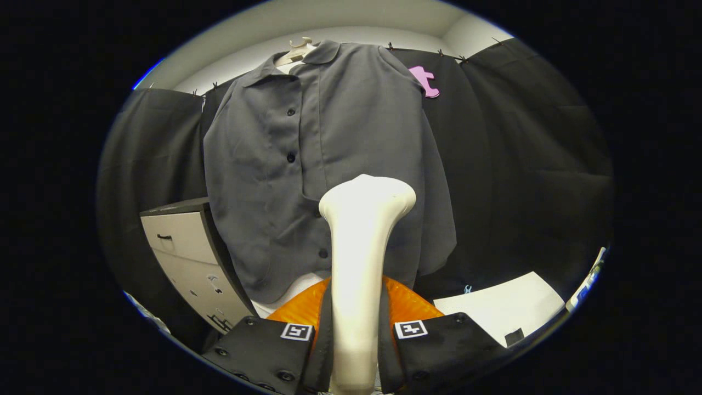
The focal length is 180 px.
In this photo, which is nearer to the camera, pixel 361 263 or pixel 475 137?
pixel 361 263

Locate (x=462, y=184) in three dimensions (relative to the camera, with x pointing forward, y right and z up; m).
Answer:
(0.818, 0.556, 0.124)

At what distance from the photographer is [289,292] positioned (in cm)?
30.0

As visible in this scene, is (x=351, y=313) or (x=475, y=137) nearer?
(x=351, y=313)

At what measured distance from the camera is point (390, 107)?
23.8 centimetres

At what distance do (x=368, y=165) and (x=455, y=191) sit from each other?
76.0 cm

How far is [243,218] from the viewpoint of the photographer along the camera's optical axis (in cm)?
27.9

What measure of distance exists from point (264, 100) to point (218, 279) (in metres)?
0.498

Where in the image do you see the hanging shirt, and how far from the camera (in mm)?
[328,164], 264 mm

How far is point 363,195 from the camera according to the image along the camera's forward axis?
149mm

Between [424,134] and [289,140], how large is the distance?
0.690ft

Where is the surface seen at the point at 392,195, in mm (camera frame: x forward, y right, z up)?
(150, 31, 9)

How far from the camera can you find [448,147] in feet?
2.623

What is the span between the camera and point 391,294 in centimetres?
10.3

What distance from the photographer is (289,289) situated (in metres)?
0.299

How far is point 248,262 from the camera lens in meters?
0.283

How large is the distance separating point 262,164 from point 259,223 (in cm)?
11.7

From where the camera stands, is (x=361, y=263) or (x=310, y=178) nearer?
(x=361, y=263)

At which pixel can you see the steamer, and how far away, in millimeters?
(358, 258), 117 millimeters
